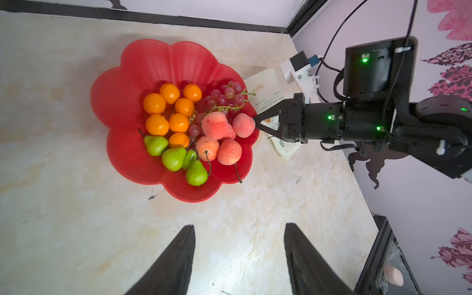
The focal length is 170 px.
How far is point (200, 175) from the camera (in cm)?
24.4
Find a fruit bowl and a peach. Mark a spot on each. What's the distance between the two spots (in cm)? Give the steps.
Fruit bowl: pixel (133, 76), depth ≈ 24.6 cm
Peach: pixel (244, 125), depth ≈ 29.6 cm
Difference in the image plane ≈ 17.9 cm
Depth difference = 29.6 - 24.6 = 5.0 cm
Total distance = √(difference in the image plane² + depth difference²) = √(17.9² + 5.0²) = 18.6 cm
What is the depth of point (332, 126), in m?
0.244
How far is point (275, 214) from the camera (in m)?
0.353
